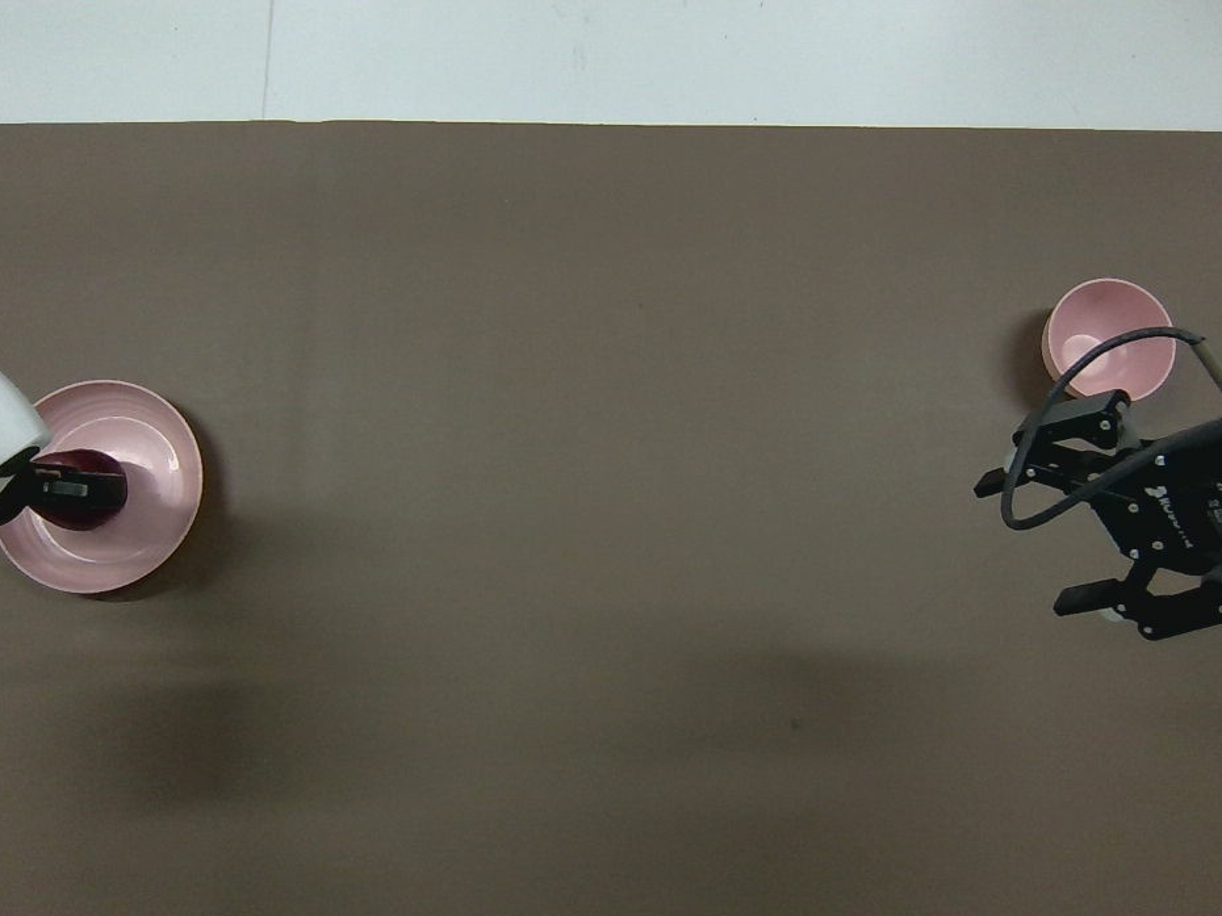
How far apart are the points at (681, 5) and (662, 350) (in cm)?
38.4
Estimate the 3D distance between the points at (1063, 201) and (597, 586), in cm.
61.9
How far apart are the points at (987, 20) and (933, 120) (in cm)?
13.3
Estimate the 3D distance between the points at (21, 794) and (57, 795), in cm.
2.9
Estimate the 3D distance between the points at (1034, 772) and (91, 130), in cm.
113.8
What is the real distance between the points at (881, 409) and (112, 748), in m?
0.793
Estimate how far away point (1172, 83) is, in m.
0.946
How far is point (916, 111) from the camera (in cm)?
94.2
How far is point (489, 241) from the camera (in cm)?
91.6
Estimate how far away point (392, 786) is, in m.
0.837
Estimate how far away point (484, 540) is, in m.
0.872
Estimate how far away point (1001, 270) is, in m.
0.917
